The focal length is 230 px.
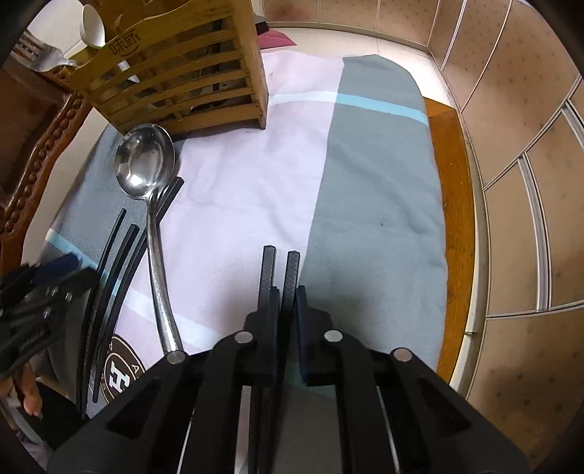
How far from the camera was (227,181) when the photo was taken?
158mm

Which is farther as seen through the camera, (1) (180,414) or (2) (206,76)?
(2) (206,76)

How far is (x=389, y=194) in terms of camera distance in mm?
134

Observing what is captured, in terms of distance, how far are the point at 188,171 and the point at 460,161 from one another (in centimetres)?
23.7

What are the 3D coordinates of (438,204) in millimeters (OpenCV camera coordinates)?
(101, -22, 127)

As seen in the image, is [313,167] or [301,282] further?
[313,167]

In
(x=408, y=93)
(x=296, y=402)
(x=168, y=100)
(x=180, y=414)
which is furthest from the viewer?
(x=408, y=93)

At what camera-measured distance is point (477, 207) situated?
0.139 meters

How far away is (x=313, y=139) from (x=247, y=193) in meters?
0.064

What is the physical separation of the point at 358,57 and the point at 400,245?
0.218m

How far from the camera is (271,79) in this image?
7.69 inches

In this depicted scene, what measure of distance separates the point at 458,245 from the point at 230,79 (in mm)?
199

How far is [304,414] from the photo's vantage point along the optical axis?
0.324 ft

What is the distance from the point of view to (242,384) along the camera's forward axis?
0.061 metres

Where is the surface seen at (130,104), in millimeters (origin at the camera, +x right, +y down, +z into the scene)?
(-131, -111, 127)

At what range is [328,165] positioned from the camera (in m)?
0.148

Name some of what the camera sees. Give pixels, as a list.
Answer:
- white spoon (91, 26)

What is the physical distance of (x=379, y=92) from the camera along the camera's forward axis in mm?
162
